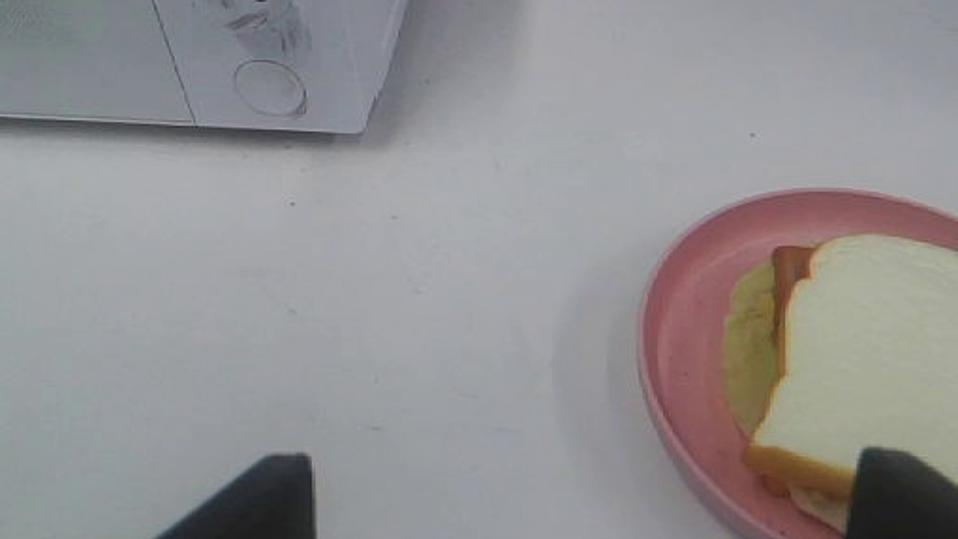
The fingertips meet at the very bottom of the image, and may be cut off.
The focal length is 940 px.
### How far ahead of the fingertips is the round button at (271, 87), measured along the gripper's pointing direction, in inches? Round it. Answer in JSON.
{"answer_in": 16}

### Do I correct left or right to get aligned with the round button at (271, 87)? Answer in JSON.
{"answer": "left"}

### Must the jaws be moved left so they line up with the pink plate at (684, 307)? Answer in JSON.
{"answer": false}

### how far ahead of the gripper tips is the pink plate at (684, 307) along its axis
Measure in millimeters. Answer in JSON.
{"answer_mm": 313}

